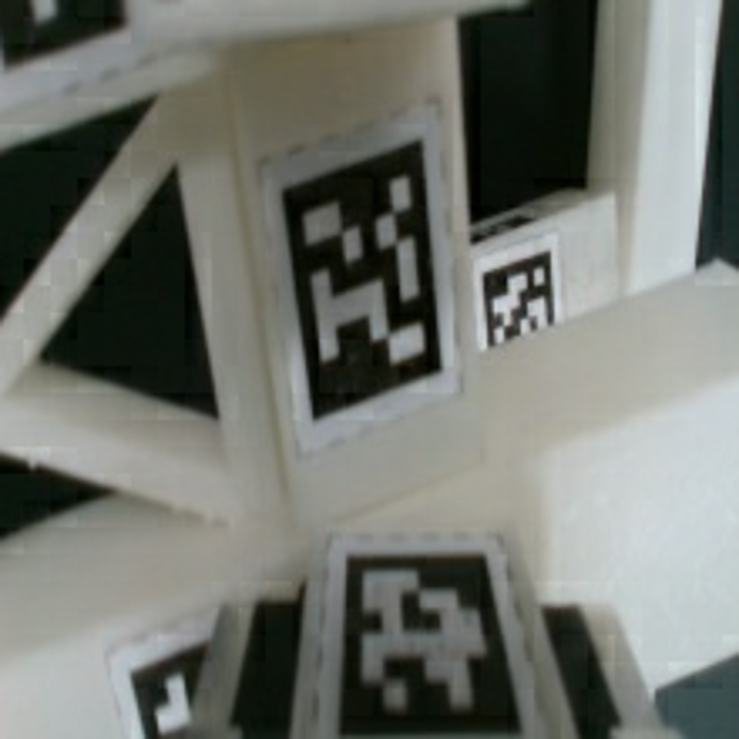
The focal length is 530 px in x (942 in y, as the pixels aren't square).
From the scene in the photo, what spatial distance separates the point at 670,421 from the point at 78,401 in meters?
0.10

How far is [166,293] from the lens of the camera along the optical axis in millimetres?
167

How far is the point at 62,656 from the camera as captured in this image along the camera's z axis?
8.9 cm

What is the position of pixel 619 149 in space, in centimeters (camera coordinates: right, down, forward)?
(7.2, -3.6, 15.2)

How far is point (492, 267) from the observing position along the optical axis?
0.15 m

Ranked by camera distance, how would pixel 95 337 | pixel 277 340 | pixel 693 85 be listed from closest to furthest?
1. pixel 277 340
2. pixel 693 85
3. pixel 95 337

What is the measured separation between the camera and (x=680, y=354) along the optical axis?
0.10 m

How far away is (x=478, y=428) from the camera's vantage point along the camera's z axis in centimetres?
8.9

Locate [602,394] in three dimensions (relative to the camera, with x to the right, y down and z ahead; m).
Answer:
(0.041, 0.003, 0.093)

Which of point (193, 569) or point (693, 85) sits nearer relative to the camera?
point (193, 569)

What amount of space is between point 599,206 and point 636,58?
2.5 cm

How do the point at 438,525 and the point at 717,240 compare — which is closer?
the point at 438,525

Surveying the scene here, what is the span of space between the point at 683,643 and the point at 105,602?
0.10 m

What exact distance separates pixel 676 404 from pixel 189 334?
136 millimetres

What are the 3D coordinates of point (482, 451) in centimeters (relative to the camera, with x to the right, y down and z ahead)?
(1.9, 0.8, 9.0)

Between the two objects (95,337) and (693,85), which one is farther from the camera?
(95,337)

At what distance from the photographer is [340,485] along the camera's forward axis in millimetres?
89

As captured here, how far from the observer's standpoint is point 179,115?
0.277ft

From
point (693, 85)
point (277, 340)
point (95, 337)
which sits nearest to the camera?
point (277, 340)

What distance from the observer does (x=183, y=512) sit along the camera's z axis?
100 mm

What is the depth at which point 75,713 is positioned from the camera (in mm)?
90

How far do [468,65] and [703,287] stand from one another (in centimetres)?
8.1
